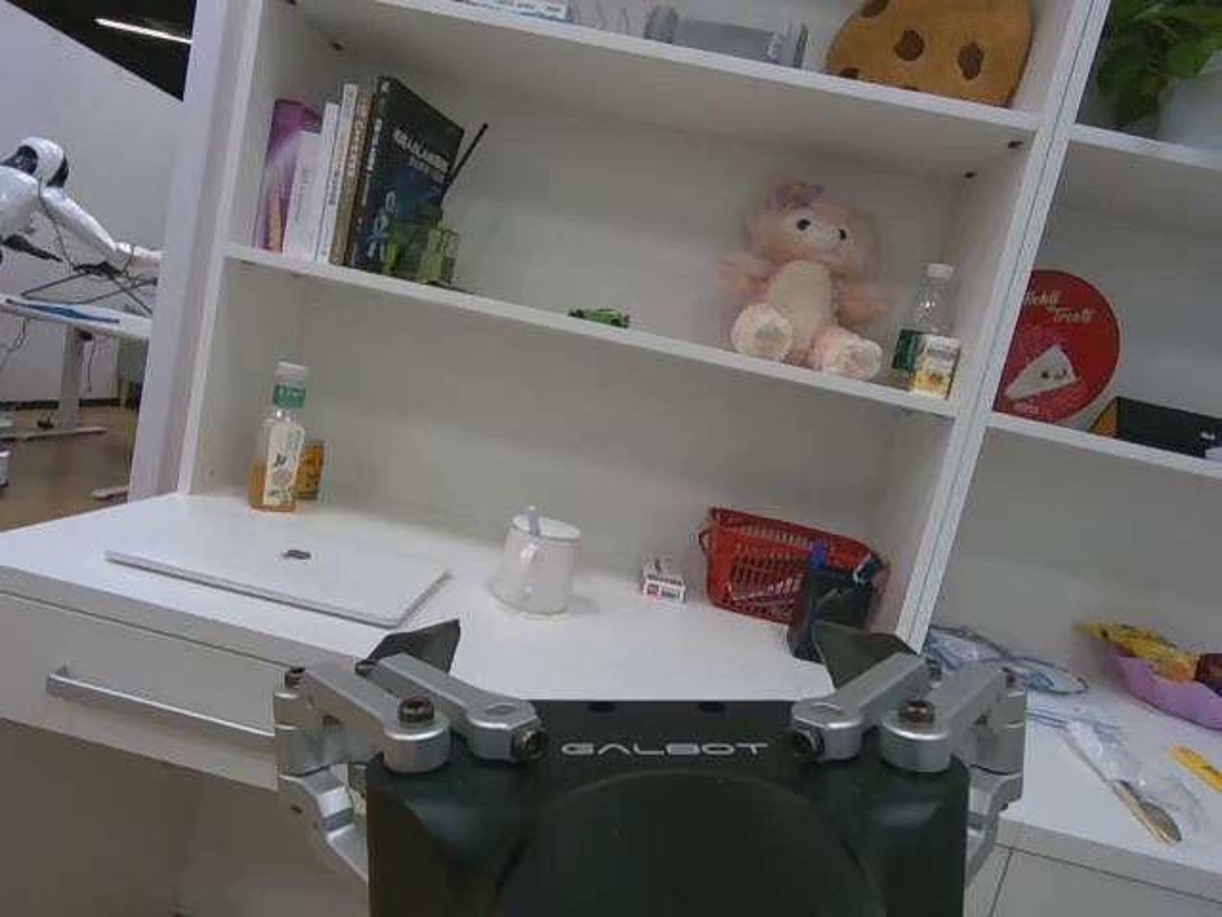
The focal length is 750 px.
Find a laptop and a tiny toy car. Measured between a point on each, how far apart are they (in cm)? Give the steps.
Laptop: pixel (279, 562), depth ≈ 80.4 cm
Tiny toy car: pixel (600, 316), depth ≈ 99.2 cm
Gap in the image plane ≈ 46.0 cm
Depth gap = 99.2 − 80.4 = 18.8 cm
Straight-line distance = √(gap in the image plane² + depth gap²) = √(46.0² + 18.8²) = 49.7 cm
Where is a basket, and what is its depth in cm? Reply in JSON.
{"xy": [768, 562], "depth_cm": 101.3}
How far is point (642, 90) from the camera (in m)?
1.01
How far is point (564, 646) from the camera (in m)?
0.79
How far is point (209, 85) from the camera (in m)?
1.19
